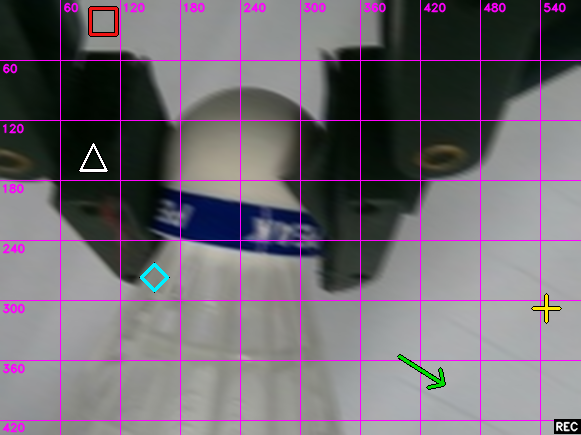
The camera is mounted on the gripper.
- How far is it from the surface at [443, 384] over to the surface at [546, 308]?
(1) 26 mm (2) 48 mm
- 2
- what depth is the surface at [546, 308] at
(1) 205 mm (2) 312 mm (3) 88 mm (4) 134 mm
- 1
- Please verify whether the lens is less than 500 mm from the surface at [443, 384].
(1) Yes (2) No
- 1
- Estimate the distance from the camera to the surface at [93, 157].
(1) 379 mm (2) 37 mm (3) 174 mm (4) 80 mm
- 4
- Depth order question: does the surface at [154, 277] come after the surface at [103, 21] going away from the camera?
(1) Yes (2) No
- 2
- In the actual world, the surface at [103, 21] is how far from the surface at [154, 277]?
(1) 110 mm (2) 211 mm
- 1
